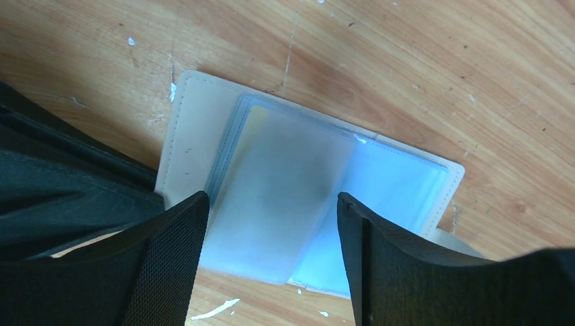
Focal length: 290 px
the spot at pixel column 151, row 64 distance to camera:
13.7cm.
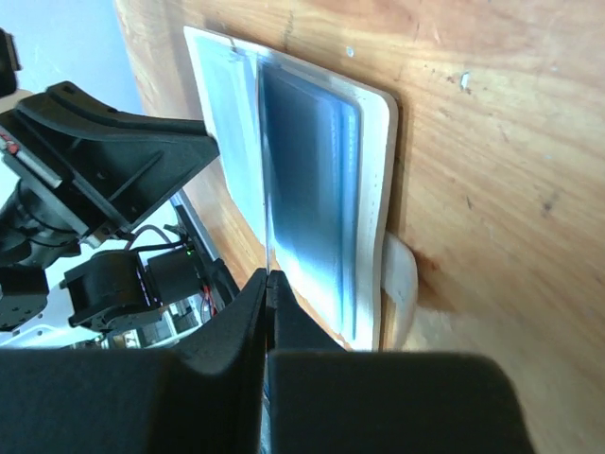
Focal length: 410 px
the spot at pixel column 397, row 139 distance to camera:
10.5cm.
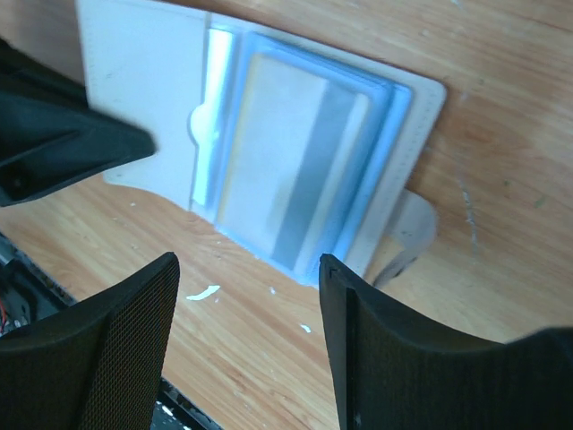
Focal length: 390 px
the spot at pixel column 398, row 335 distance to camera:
7.2cm.
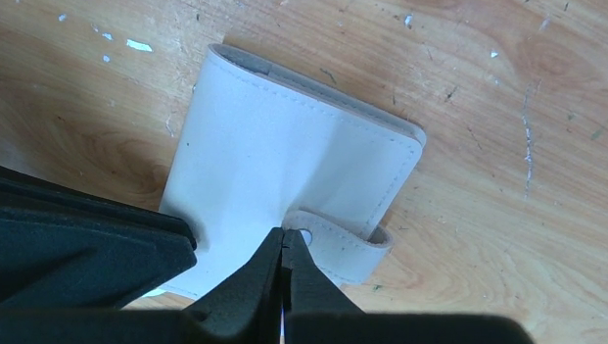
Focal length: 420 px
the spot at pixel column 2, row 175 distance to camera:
13.1cm.
